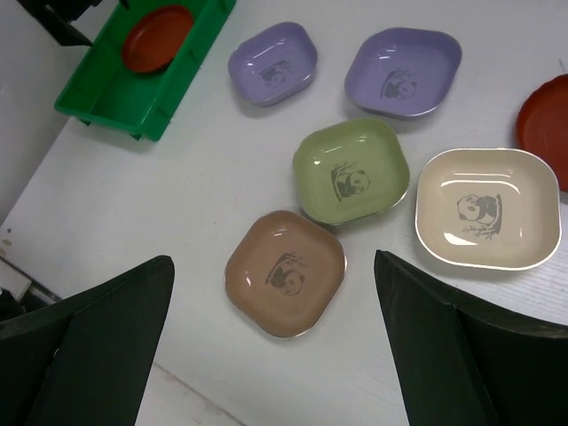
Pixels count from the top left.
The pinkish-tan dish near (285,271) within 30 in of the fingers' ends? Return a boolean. True
